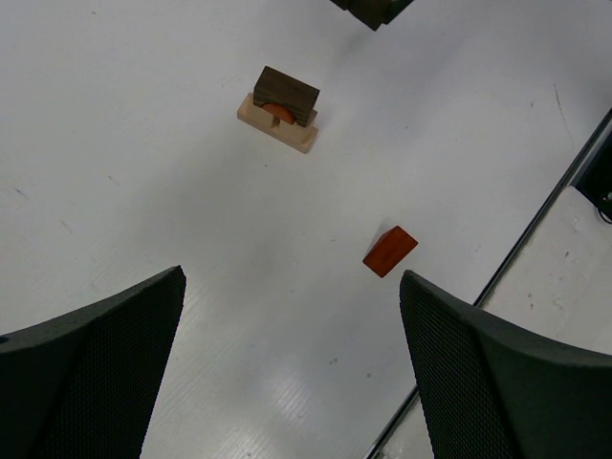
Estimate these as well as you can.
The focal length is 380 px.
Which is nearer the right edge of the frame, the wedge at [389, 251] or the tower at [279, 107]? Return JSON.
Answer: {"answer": "the wedge"}
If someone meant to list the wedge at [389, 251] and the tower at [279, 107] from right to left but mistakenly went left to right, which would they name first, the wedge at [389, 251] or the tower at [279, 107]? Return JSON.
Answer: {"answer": "the tower"}
